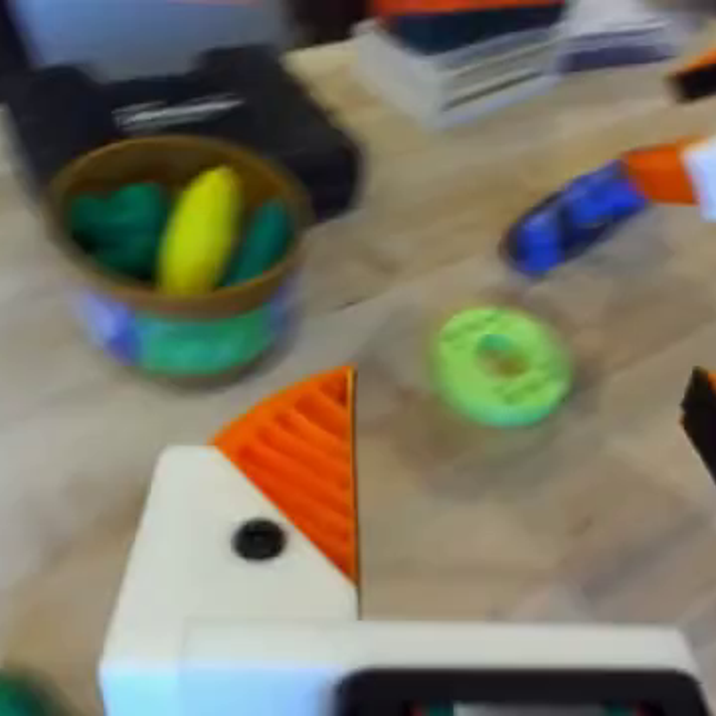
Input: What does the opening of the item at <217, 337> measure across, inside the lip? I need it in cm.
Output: 12.7
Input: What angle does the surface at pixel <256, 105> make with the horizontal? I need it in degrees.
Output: 2
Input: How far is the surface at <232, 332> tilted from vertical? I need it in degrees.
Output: 3
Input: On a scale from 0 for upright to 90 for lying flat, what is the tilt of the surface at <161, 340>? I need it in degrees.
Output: 4
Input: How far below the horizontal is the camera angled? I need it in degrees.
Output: 50
